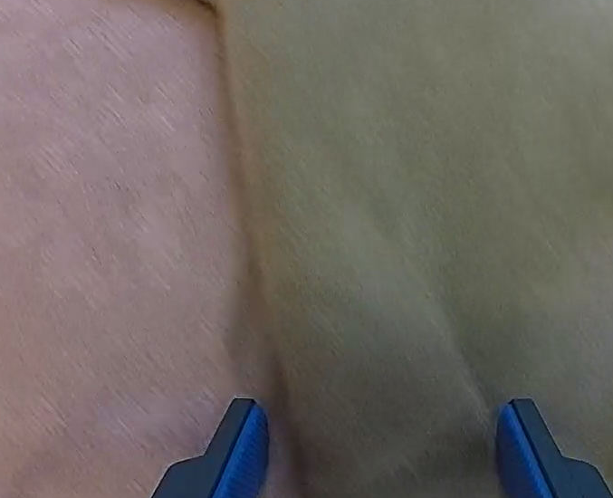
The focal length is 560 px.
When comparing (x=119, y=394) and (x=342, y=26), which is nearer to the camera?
(x=119, y=394)

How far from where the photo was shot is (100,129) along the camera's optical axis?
122 mm

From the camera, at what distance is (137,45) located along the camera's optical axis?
0.419 ft

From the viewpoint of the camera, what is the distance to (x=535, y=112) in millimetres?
134

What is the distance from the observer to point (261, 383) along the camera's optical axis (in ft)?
0.378

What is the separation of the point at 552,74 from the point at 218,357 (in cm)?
11.3

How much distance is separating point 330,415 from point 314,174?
52 millimetres

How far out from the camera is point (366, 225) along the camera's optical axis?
121 millimetres

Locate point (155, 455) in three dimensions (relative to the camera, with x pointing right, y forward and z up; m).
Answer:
(-0.032, 0.108, -0.042)

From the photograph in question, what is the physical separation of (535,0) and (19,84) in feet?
0.464

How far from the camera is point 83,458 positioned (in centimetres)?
10.5

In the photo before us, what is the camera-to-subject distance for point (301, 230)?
0.120 m

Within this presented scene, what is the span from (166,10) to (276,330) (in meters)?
0.085

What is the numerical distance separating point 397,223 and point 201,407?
58 millimetres

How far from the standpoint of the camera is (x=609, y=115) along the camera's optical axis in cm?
13.7

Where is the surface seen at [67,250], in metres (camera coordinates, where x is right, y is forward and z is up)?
(-0.052, 0.114, 0.000)

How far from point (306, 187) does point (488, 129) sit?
4.9cm

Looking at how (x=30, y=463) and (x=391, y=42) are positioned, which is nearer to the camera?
(x=30, y=463)

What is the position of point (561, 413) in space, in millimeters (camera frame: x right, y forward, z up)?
(60, 120, -40)

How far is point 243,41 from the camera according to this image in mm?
128
